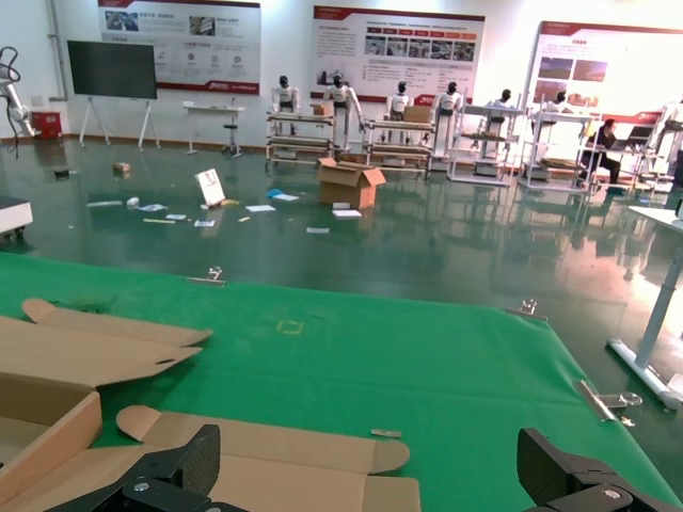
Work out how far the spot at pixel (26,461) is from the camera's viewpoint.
0.34 m
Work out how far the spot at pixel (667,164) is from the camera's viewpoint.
5.30 m
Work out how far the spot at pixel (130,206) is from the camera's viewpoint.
4.10 m
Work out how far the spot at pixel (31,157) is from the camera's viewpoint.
5.80 m
